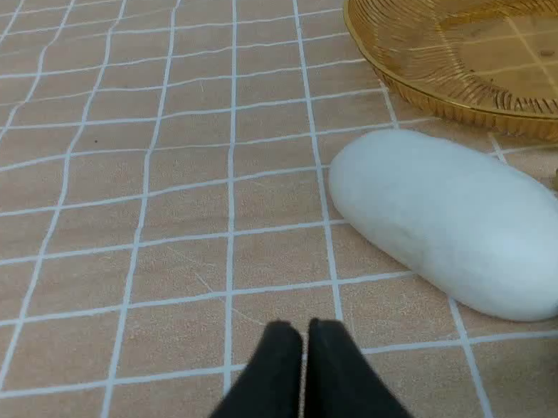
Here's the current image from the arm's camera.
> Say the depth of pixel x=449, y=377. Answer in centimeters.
24.0 centimeters
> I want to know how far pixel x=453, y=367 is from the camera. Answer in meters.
0.242 meters
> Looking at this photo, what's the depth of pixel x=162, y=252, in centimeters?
30.9 centimeters
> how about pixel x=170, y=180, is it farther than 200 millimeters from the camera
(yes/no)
yes
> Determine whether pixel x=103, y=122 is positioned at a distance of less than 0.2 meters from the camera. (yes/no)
no
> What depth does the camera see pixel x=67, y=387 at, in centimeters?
25.9 centimeters
